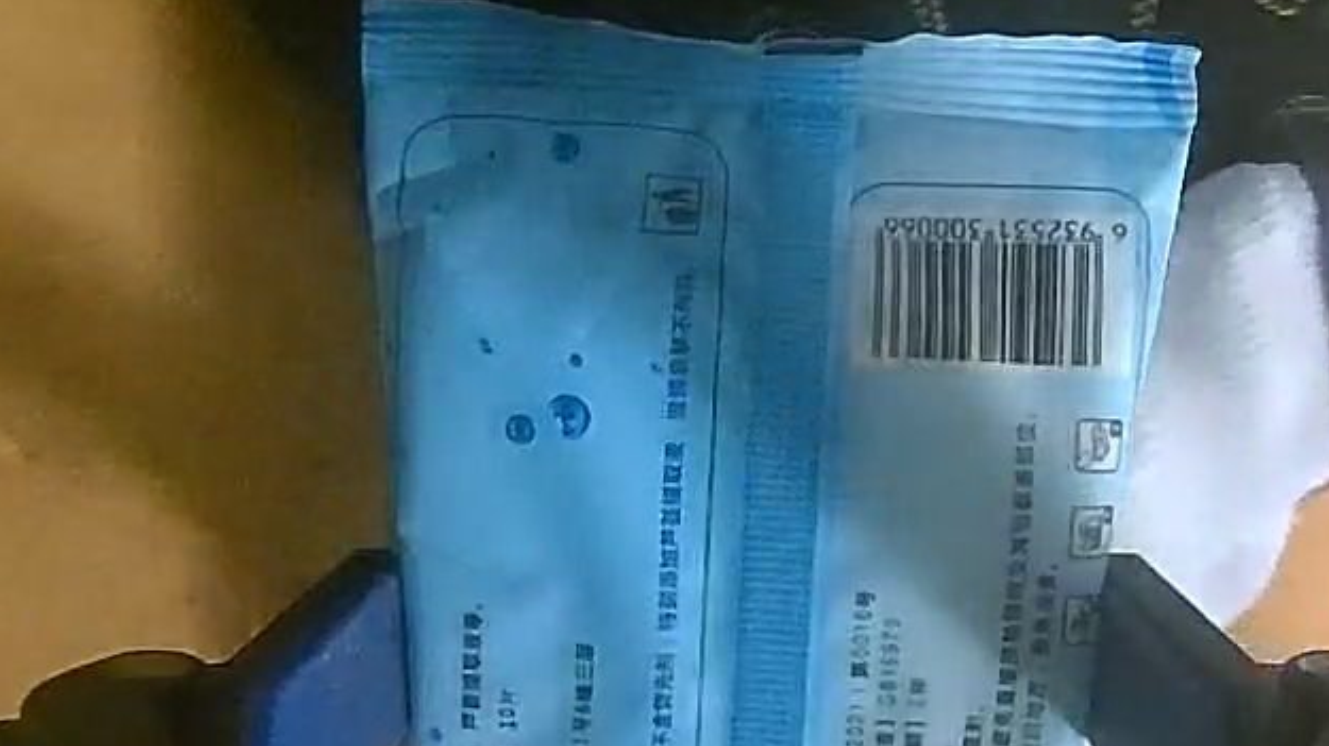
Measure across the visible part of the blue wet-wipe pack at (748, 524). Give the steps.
Real size ≈ 6.6 cm
Edges: (393, 503), (1106, 547)
Size in the image = √((1106 - 393)² + (547 - 503)²) = 714 px
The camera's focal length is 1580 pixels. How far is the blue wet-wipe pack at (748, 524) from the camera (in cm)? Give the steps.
Depth = focal length × real size / size in the image = 1580 × 6.6 / 714 = 14.6 cm
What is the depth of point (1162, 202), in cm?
14.3
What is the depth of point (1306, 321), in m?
0.208
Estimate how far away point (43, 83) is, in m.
0.165
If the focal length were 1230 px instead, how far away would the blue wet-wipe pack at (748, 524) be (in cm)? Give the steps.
Depth = focal length × real size / size in the image = 1230 × 6.6 / 714 = 11.4 cm
